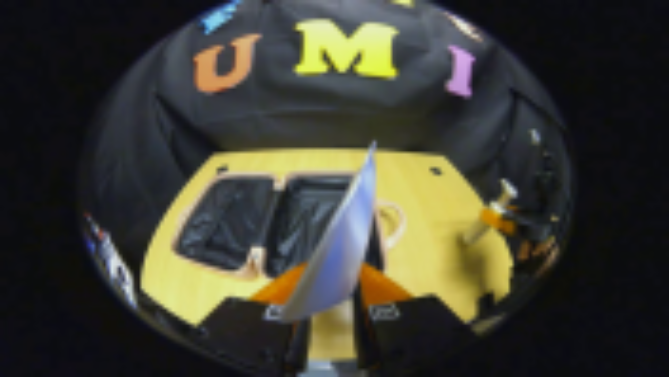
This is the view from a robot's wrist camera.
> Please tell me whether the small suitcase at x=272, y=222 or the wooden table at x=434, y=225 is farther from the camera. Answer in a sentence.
The wooden table is farther.
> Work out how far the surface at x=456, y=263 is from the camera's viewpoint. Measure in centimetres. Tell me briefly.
Approximately 28.2 cm.
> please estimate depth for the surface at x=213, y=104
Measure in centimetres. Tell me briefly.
43.5 cm.
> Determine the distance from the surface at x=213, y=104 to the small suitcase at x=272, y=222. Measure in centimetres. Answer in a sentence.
The distance is about 58.5 cm.
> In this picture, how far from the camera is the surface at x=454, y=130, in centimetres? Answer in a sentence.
It's 53.0 cm away.
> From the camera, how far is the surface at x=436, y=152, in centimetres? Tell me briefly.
63.1 cm, roughly.
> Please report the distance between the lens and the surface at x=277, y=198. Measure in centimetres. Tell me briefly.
Looks like 35.7 cm.
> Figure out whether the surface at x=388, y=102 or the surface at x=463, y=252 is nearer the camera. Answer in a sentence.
The surface at x=463, y=252 is closest.
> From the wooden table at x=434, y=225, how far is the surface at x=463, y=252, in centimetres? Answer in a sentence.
They're about 12.6 cm apart.
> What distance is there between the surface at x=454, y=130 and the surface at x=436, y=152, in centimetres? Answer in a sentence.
They're about 15.3 cm apart.
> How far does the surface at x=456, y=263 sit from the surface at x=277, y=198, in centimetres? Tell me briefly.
Just about 46.7 cm.
